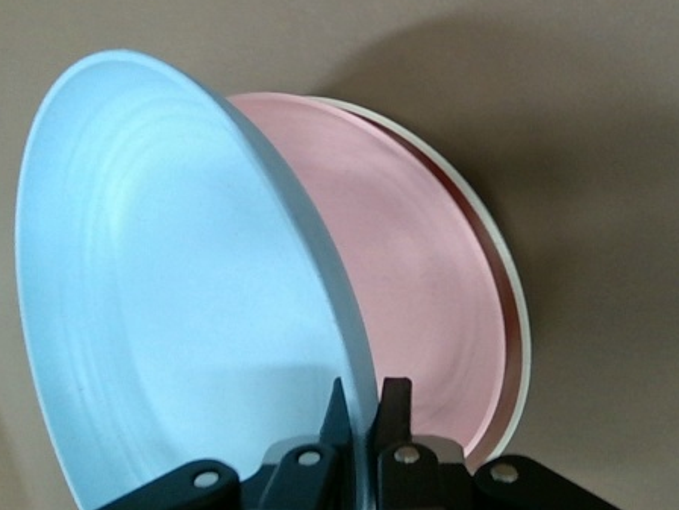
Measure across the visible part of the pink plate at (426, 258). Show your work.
Real size ≈ 15.4 cm
Edge pixels: (329, 100), (508, 438)
Size in pixels = √((508 - 329)² + (438 - 100)²) = 382 px
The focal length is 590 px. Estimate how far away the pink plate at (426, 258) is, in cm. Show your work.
Distance = focal length · real size / size in pixels = 590 · 15.4 / 382 = 23.8 cm
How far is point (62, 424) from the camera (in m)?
0.242
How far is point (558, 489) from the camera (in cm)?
10.4
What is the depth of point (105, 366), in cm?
24.5
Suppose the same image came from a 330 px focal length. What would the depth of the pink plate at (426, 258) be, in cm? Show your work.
Distance = focal length · real size / size in pixels = 330 · 15.4 / 382 = 13.3 cm
